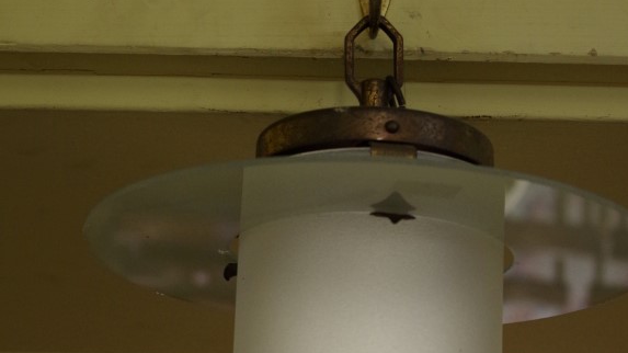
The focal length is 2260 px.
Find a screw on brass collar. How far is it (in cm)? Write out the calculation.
Location: (374, 133)
Opposite edges: (264, 131), (489, 140)
Size in pixels = sqrt((489 - 264)^2 + (140 - 131)^2) = 225 px
Real size: about 12.2 cm
Depth = focal length * real size / size in pixels = 2260 * 12.2 / 225 = 122.5 cm
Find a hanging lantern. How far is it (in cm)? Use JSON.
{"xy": [365, 349], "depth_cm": 118.6}
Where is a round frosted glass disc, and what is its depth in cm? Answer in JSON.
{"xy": [396, 190], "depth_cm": 118.4}
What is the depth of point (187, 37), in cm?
136.7
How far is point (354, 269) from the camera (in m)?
1.20
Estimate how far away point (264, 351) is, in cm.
120.2
